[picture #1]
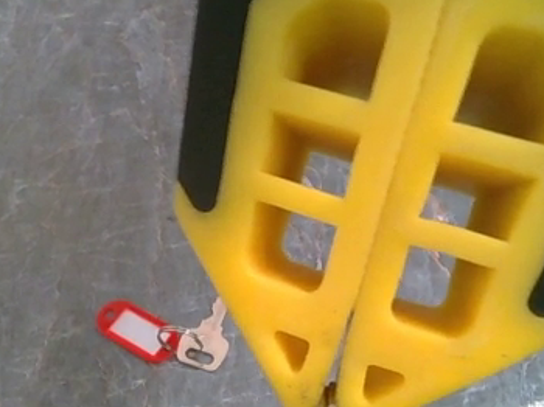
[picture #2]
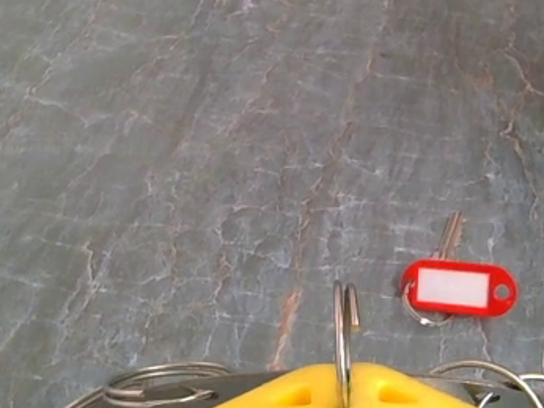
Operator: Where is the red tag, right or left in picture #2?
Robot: Right.
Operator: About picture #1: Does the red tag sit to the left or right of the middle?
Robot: Left.
